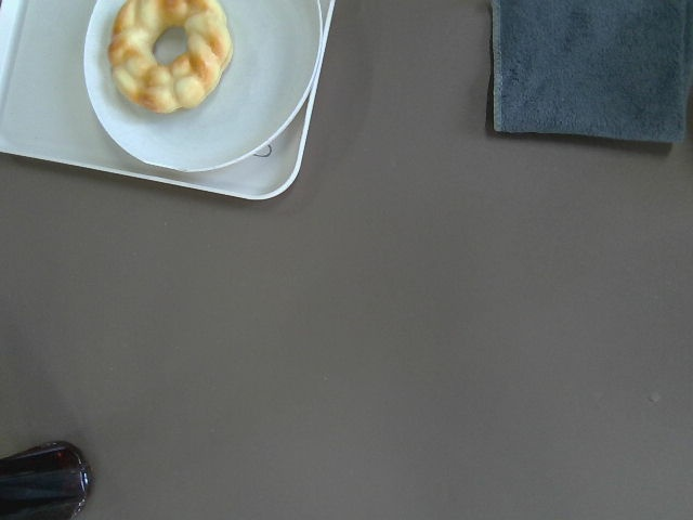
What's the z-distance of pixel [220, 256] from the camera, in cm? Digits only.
40.1
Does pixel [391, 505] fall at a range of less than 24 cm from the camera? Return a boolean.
False
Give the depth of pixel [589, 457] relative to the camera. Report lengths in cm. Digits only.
33.7
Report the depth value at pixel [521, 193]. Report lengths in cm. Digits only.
35.6
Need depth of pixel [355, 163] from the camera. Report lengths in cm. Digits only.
38.2
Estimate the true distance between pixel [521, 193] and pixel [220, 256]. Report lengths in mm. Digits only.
234
